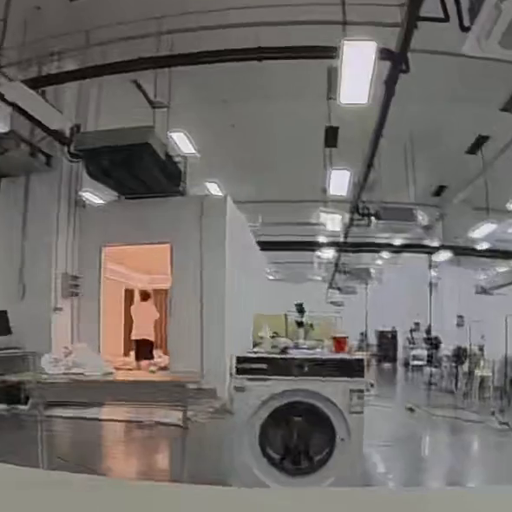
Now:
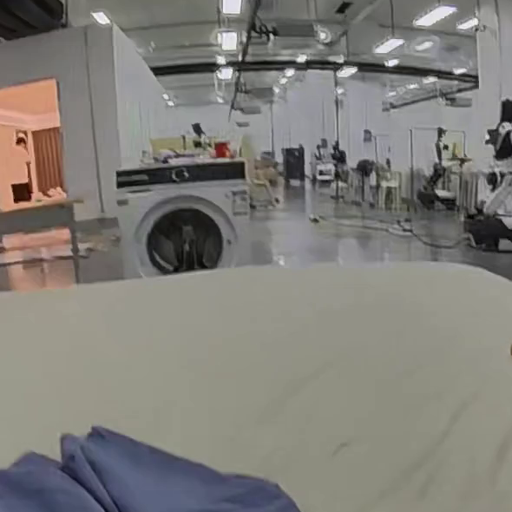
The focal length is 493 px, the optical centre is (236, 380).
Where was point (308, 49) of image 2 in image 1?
[406, 233]
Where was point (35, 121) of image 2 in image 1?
[146, 281]
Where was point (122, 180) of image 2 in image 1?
[242, 366]
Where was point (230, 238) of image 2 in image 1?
[343, 435]
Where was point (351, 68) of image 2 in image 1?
[446, 252]
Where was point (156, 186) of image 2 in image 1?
[274, 376]
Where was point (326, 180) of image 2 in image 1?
[419, 365]
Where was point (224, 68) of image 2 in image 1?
[325, 247]
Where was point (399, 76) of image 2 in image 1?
[491, 260]
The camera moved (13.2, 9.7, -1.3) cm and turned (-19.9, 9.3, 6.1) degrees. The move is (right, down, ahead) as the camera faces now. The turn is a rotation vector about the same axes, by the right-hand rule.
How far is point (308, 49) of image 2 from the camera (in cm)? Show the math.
Match in image 1: (406, 233)
Lens distortion: too large to triangulate
Estimated depth ≈ 734.7 cm
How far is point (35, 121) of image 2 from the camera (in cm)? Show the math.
Match in image 1: (146, 281)
Lens distortion: too large to triangulate
Estimated depth ≈ 660.8 cm
